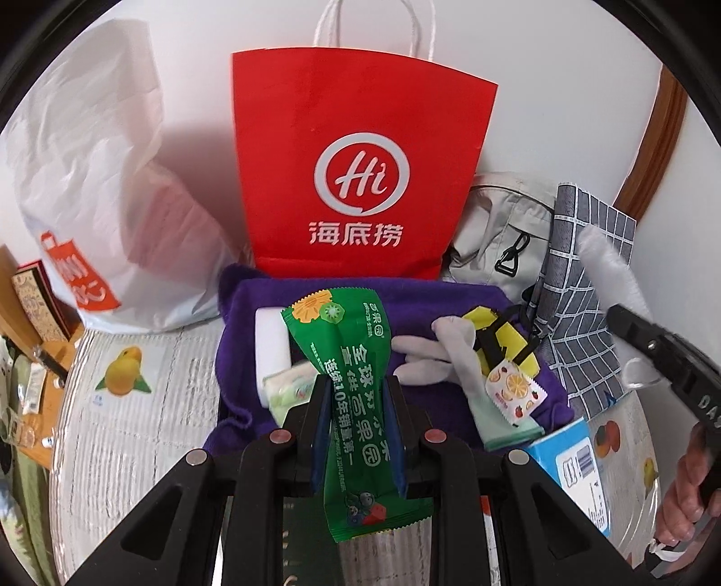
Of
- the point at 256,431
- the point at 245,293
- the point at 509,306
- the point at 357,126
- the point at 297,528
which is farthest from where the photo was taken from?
the point at 509,306

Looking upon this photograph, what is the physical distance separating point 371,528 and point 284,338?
17.1 centimetres

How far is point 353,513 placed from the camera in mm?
96

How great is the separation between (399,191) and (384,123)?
70 millimetres

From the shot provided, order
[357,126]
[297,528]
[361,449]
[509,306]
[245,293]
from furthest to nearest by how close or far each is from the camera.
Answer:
[509,306] → [245,293] → [357,126] → [297,528] → [361,449]

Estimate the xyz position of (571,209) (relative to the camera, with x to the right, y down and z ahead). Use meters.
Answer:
(0.244, -0.117, 0.227)

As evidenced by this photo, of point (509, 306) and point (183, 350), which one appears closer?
point (183, 350)

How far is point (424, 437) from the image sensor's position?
7.9 cm

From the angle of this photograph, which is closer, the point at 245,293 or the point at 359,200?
the point at 359,200

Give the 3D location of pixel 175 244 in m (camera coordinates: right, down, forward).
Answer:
(-0.163, -0.062, 0.207)

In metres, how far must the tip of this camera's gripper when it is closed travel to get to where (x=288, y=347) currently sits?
0.114

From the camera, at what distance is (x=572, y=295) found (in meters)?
0.279

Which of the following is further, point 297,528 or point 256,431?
point 256,431

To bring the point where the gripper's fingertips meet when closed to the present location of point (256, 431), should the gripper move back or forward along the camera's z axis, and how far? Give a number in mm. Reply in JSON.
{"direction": "forward", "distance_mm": 91}

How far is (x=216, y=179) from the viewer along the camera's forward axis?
290 millimetres

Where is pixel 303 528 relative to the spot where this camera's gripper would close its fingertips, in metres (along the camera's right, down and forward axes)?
(-0.033, 0.102, 0.004)

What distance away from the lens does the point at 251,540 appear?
4.1cm

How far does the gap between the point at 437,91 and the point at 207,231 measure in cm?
25.4

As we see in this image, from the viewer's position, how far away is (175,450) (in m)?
0.198

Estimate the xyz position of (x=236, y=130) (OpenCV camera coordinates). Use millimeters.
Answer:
(-100, -154, 180)

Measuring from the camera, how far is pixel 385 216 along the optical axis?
0.865ft

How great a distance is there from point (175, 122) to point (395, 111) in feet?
0.870

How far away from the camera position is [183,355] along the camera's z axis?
26.0 cm

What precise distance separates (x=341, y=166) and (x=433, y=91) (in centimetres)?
10.7

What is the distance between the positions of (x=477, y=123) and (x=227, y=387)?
32.4 centimetres

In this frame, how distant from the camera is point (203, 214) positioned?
0.240 meters

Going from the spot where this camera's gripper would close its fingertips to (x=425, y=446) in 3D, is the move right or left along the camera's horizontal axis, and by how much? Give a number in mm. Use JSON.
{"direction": "right", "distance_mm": 21}
